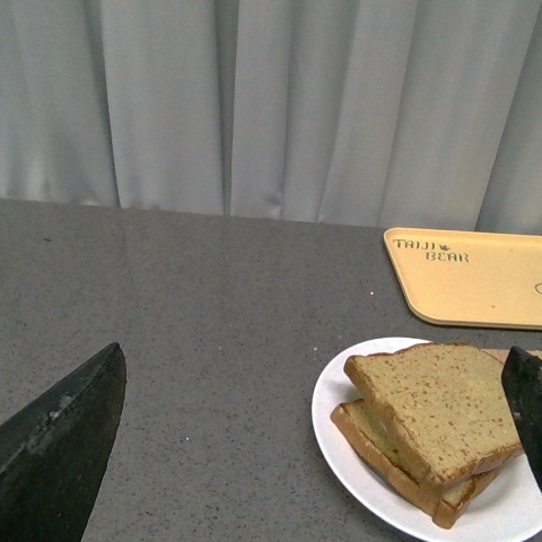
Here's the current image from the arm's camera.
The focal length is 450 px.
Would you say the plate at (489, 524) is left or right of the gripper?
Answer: right
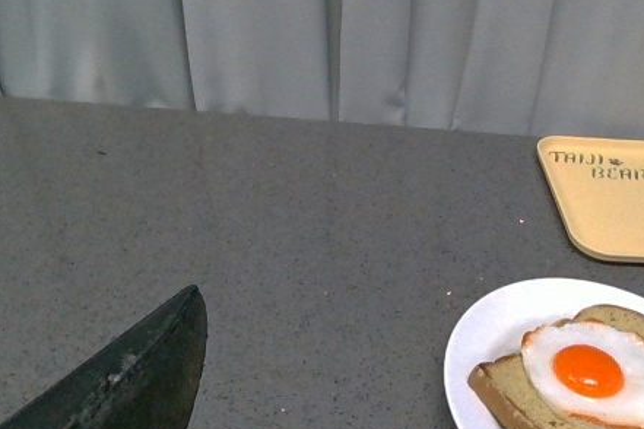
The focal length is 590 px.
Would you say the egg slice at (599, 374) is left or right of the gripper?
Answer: right
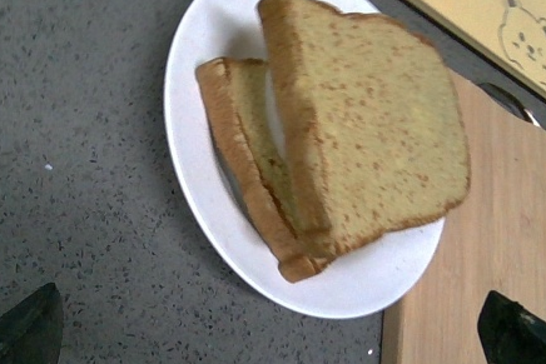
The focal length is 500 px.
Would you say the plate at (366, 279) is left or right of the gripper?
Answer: right
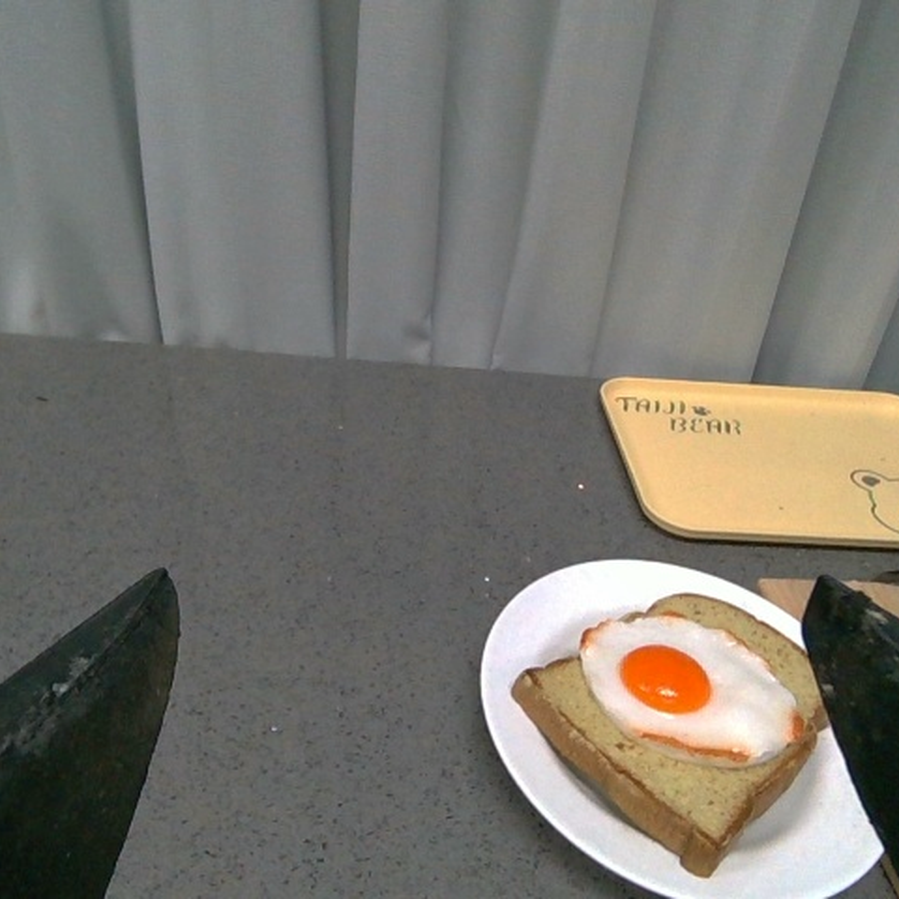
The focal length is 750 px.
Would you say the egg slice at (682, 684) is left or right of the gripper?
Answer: right
